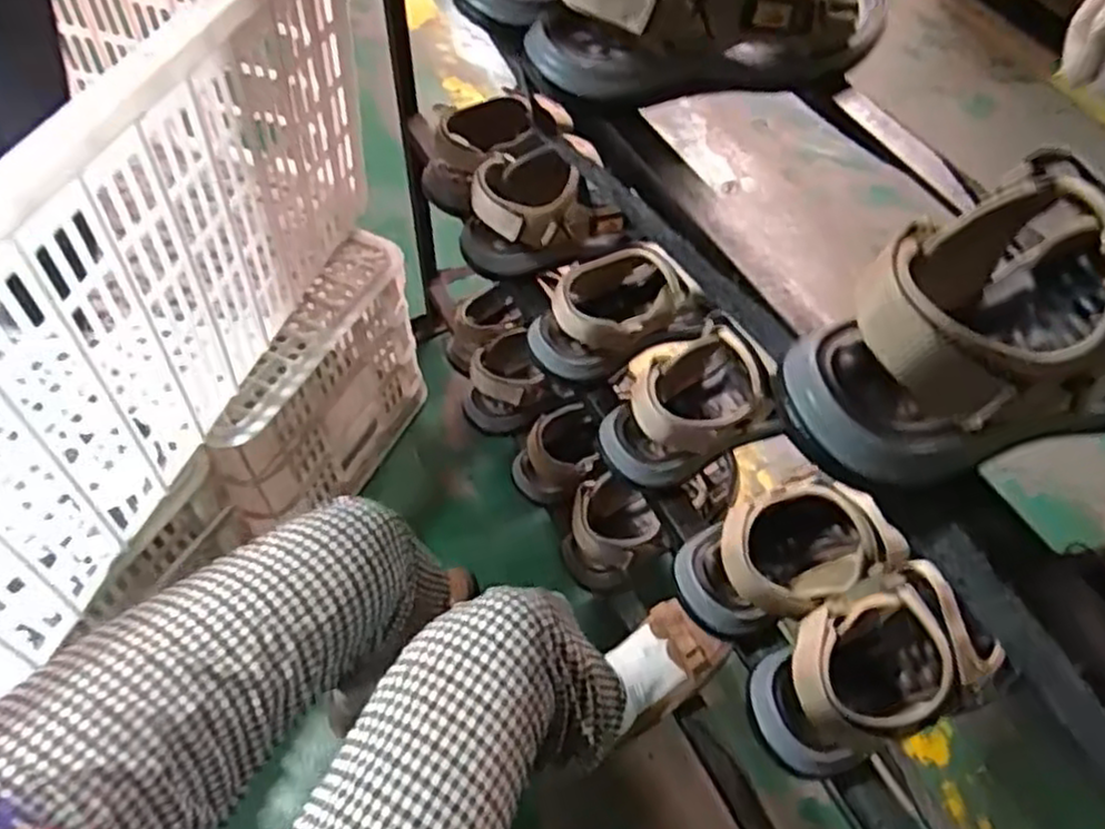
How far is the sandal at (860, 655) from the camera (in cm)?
57.6
